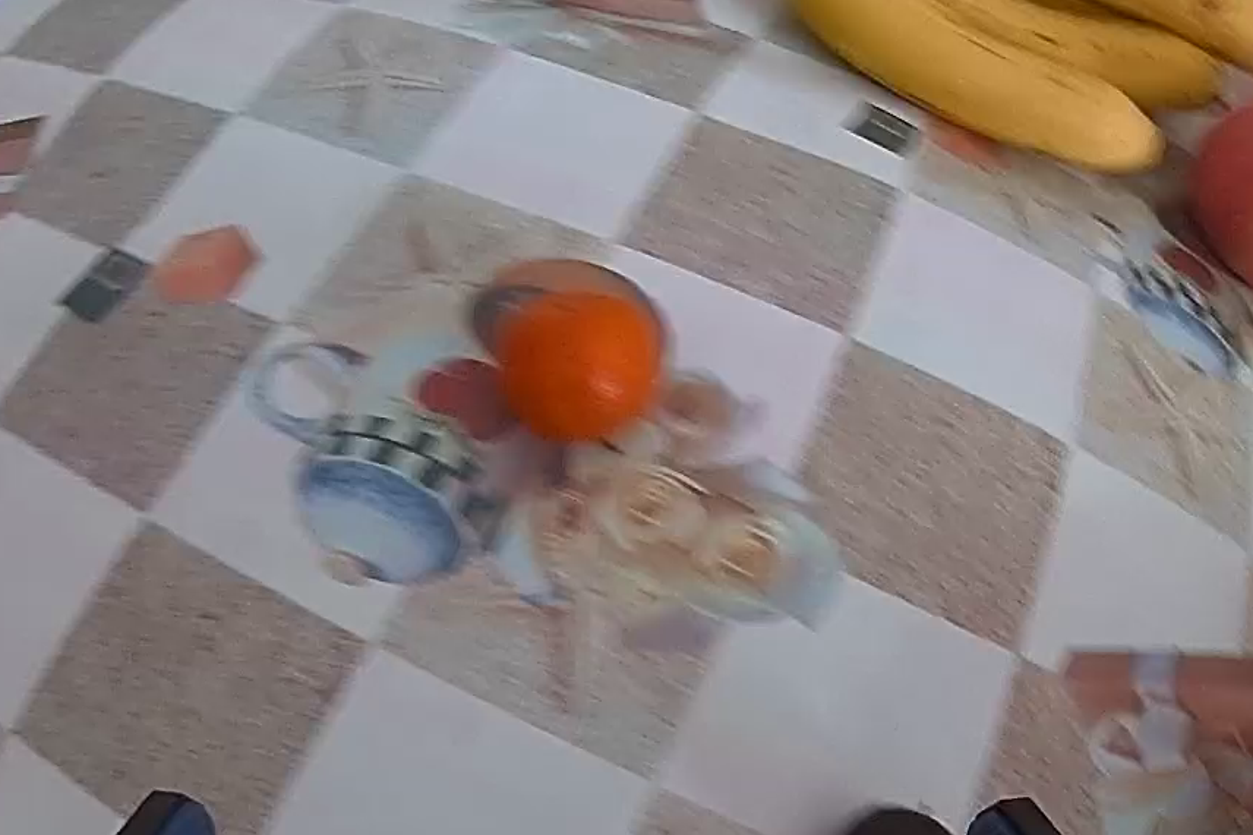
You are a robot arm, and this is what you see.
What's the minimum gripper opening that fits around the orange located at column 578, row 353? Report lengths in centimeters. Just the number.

3.5

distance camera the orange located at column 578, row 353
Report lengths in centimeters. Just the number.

18.7

